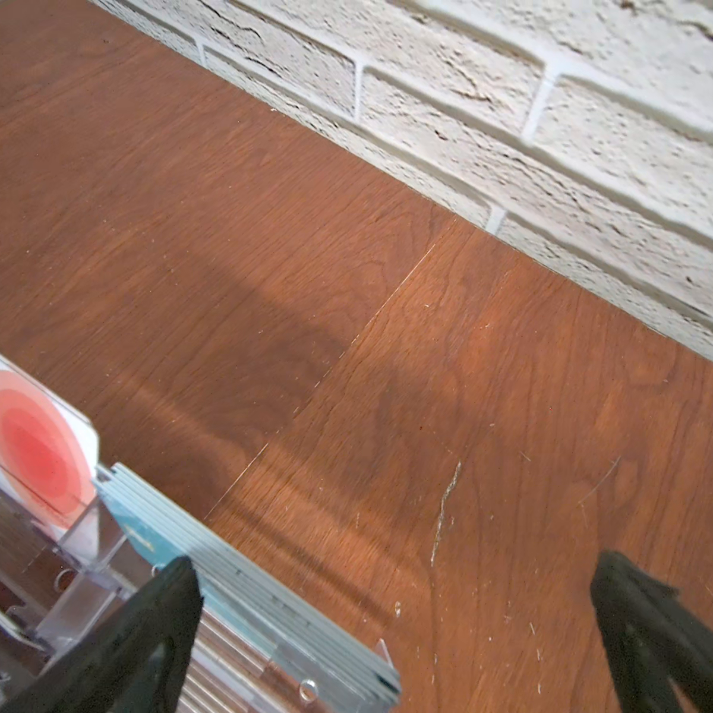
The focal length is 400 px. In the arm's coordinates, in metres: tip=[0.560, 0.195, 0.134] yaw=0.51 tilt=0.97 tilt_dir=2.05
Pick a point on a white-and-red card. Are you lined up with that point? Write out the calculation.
White-and-red card: pixel (21, 434)
Going straight down, the gripper lands at: (379, 580)
Offset right in the image ≈ -0.114 m
Offset up in the image ≈ 0.038 m
Image right, in the arm's axes = (cos(yaw), sin(yaw)) = (cos(0.51), sin(0.51)) = (0.873, 0.488)
Image up, in the arm's axes = (-sin(yaw), cos(yaw)) = (-0.488, 0.873)
Move = offset right × image right + offset up × image up = -0.114 × (0.873, 0.488) + 0.038 × (-0.488, 0.873) = (-0.118, -0.022) m
Target = tip + move = (0.560, 0.195) + (-0.118, -0.022) = (0.442, 0.173) m
Length of the move = √((-0.118)² + (-0.022)²) = 0.120 m
Lined up (within 0.02 m)? 0.120 ≥ 0.02, so no
